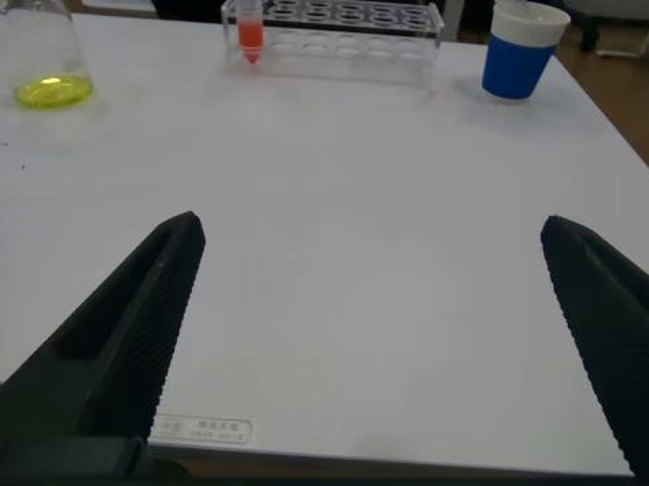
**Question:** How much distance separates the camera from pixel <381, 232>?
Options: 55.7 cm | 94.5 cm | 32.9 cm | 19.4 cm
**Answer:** 32.9 cm

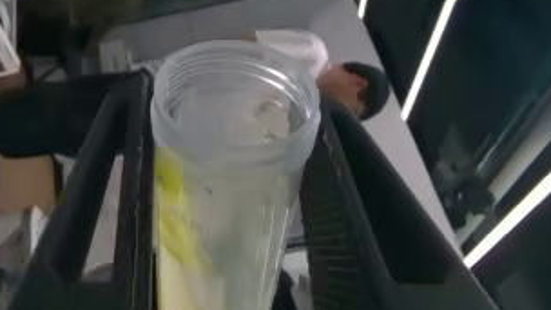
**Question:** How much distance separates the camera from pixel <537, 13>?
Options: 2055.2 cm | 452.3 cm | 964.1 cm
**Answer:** 452.3 cm

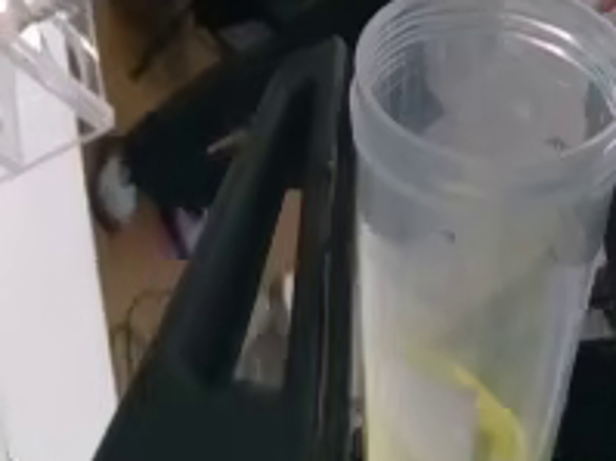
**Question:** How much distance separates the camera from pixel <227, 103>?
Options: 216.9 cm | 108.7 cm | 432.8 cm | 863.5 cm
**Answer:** 216.9 cm

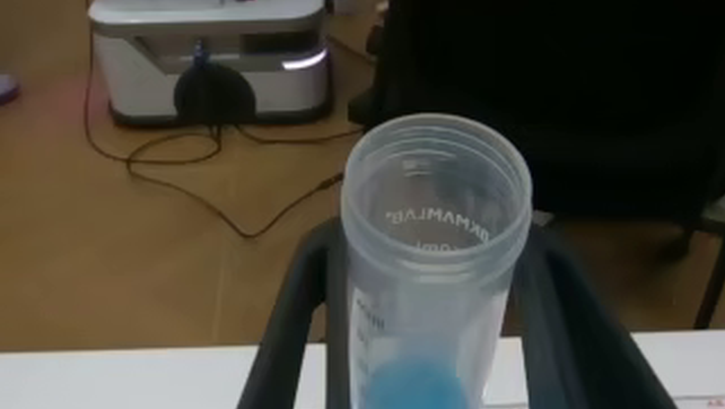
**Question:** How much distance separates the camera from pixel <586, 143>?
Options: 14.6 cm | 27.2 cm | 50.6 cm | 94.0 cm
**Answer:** 94.0 cm

